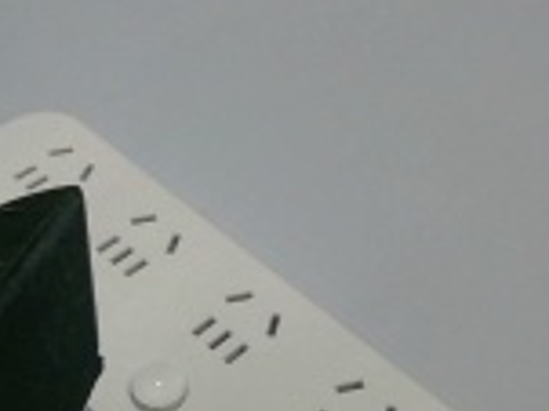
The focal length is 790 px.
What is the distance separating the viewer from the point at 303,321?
0.22 meters

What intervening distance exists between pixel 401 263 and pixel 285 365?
85 mm

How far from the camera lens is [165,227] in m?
0.24

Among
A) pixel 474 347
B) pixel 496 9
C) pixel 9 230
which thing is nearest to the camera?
pixel 9 230

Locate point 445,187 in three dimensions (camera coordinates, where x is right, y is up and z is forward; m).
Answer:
(0.067, 0.007, 0.310)

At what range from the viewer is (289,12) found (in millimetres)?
391

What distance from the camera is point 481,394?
24.3 cm

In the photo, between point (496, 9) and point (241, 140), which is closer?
point (241, 140)

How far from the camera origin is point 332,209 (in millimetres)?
299

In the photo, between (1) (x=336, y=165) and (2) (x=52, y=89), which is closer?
(1) (x=336, y=165)

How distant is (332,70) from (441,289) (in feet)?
0.42

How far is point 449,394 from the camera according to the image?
0.797 ft

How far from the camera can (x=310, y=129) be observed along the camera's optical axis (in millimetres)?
331

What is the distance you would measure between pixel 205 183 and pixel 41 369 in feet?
0.71

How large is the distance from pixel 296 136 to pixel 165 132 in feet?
0.17

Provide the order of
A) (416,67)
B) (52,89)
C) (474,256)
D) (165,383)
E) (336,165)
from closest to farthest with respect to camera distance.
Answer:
(165,383)
(474,256)
(336,165)
(52,89)
(416,67)

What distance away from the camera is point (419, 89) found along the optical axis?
35.3cm

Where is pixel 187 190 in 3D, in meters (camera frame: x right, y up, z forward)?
(-0.033, 0.005, 0.302)

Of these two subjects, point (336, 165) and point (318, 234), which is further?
point (336, 165)

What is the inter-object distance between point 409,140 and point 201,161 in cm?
8.6

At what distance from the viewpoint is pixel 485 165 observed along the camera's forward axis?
32.1 cm

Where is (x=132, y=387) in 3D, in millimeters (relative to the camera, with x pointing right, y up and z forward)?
(-37, -48, 203)

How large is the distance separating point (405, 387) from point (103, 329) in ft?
0.28
